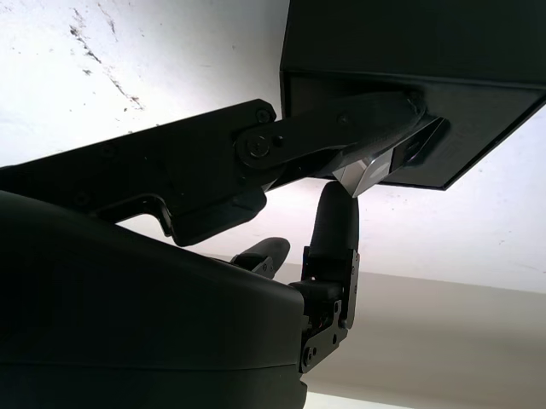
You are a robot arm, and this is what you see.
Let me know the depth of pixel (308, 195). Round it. 33 centimeters.
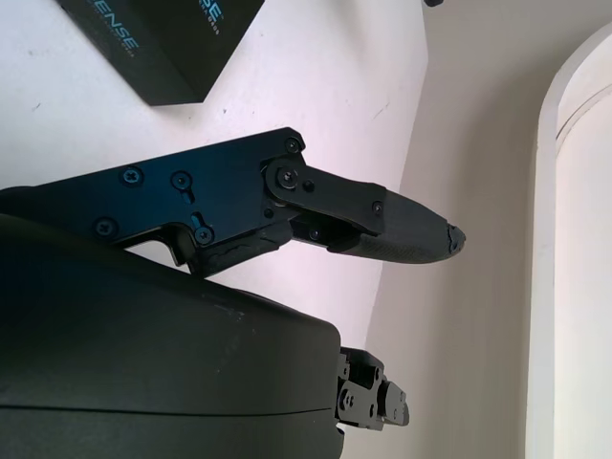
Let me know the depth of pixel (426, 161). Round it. 83 centimeters.
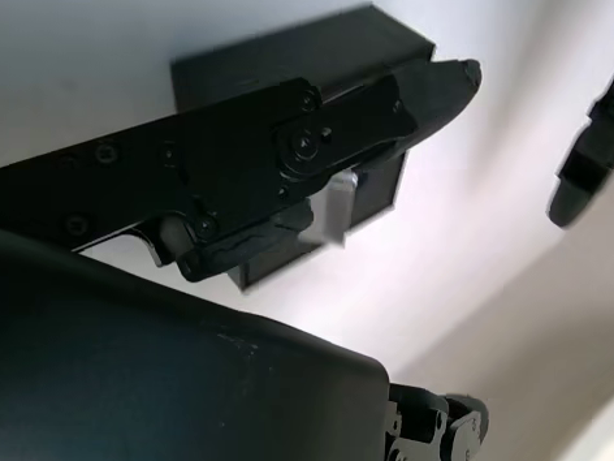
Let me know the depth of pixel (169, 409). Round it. 6 centimeters.
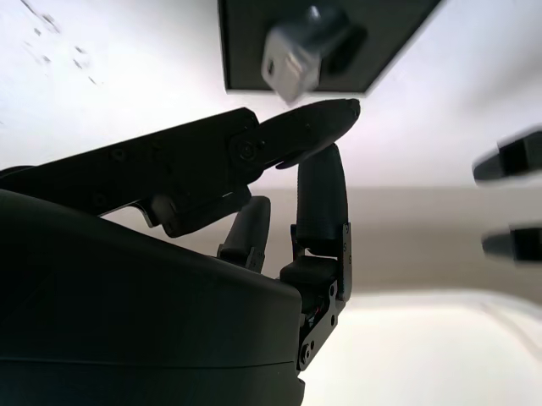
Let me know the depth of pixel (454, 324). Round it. 88 centimeters.
